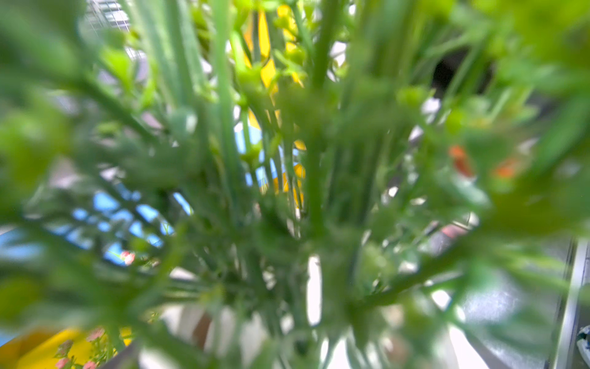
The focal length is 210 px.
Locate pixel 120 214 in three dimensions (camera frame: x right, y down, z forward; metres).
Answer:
(-0.053, 0.009, 0.062)

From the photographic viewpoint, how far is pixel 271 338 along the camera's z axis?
0.242 ft

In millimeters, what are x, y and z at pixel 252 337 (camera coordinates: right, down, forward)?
(-14, 46, 65)

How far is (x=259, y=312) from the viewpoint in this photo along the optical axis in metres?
0.076

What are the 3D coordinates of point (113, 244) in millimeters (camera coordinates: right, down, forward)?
(-55, 18, 62)

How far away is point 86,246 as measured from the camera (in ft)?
0.183

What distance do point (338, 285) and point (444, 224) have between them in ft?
0.103

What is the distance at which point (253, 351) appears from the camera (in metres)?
0.067

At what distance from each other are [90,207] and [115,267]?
0.017 meters

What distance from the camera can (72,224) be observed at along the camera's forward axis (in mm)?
57

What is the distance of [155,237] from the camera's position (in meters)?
0.064

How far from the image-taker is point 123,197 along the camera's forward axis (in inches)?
2.26

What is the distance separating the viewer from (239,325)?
0.092 m

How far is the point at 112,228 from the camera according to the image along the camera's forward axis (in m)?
0.062

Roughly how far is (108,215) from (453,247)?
9.0 cm

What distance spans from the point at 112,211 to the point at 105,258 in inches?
0.49
